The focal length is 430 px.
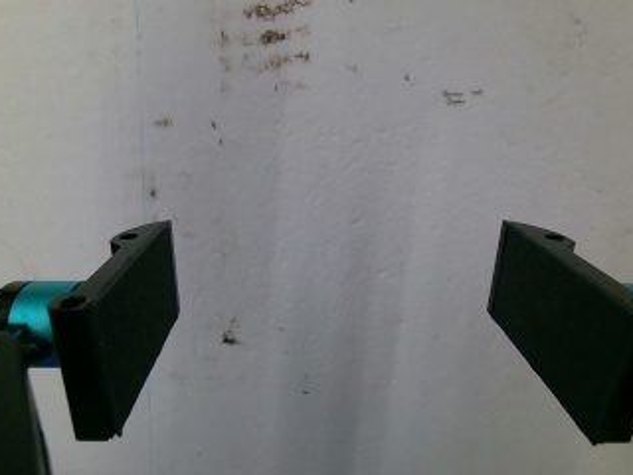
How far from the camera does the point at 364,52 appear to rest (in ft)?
0.592

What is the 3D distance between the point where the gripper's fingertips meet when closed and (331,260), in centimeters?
7.8

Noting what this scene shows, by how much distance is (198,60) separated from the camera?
0.185 m

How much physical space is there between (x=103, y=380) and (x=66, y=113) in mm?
166

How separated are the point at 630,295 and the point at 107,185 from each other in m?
0.194

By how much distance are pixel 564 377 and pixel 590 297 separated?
17 mm

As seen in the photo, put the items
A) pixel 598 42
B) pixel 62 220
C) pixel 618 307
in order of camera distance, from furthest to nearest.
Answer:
pixel 62 220 → pixel 598 42 → pixel 618 307

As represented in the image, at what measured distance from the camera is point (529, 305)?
0.310ft

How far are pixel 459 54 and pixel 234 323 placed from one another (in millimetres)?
152

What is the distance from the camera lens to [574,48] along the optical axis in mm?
176

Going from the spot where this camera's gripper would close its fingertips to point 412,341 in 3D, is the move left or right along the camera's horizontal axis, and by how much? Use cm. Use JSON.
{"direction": "right", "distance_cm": 3.8}

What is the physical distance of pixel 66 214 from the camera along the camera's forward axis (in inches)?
7.72

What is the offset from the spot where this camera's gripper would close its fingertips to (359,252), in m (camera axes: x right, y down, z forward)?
(0.014, -0.001, 0.076)

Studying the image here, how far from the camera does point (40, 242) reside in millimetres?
198

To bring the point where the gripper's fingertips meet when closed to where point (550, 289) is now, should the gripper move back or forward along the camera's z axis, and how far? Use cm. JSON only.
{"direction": "back", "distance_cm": 2.7}

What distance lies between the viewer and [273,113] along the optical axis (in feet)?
0.609

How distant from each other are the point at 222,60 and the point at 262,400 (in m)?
0.155

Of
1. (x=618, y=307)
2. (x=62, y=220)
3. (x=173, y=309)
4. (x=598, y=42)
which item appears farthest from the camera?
(x=62, y=220)

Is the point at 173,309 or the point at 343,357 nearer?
the point at 173,309

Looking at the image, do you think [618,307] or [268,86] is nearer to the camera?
[618,307]

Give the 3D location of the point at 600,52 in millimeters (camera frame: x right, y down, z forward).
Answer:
(113, -74, 175)

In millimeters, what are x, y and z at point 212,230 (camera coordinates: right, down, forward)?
(-47, -3, 193)

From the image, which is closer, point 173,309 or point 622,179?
point 173,309

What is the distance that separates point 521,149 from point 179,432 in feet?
0.663

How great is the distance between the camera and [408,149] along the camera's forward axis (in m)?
0.184

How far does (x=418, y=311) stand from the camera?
192 millimetres

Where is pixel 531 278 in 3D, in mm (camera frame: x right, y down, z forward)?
(46, 9, 94)
